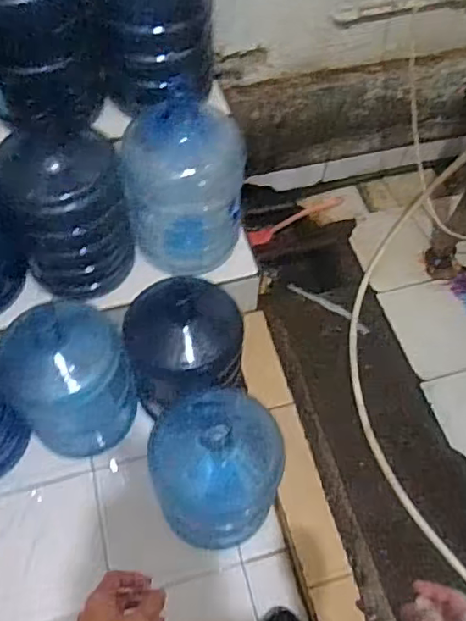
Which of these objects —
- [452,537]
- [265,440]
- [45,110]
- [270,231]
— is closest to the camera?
[265,440]

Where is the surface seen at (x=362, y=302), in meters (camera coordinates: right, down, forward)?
(0.380, -0.026, 1.695)

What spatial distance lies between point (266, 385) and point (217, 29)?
914mm

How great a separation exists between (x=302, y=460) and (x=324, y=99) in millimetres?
1000

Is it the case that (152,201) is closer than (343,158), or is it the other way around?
(152,201)

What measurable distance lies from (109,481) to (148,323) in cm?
43.0

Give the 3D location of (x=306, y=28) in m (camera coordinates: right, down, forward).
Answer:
(0.189, -0.729, 1.444)

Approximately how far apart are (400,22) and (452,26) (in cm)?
19.0

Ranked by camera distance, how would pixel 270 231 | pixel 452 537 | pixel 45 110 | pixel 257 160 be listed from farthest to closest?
pixel 270 231 > pixel 257 160 > pixel 452 537 > pixel 45 110

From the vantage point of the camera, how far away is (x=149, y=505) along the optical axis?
1393 mm

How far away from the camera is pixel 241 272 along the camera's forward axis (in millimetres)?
1468

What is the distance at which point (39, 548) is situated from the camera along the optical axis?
1370 mm

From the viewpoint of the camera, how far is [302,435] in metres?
1.426

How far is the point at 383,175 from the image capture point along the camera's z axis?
6.412ft

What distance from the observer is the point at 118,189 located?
1.280 meters

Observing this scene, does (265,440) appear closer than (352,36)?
Yes

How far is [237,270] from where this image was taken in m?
1.470

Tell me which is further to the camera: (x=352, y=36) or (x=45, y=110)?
(x=352, y=36)

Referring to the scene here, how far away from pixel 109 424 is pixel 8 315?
36.9cm

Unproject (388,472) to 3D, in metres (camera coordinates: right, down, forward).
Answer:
(0.391, 0.405, 1.474)

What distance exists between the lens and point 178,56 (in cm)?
126.6

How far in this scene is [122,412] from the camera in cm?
148.2

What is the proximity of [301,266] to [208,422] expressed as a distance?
81.7 centimetres
